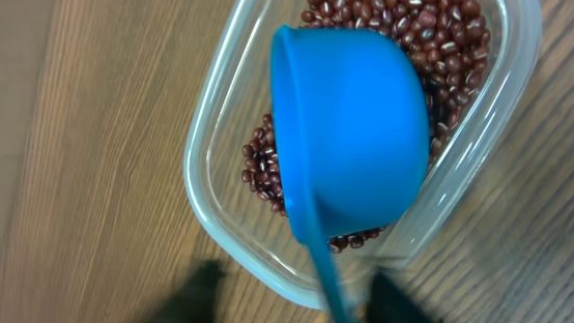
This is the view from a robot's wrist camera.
Input: From the camera, how far is the point at (203,119)?
Output: 25.9 centimetres.
Input: From the camera, how far is the point at (224,211)?
Output: 26.1 centimetres.
Input: distance the point at (542,100) and the point at (4,180)
Output: 51.7 centimetres.
Input: Does the point at (4,180) or the point at (266,1) sit farther from the camera?
Output: The point at (4,180).
Input: The point at (443,187) closer than the point at (89,119)? Reply YES or NO.
Output: YES.
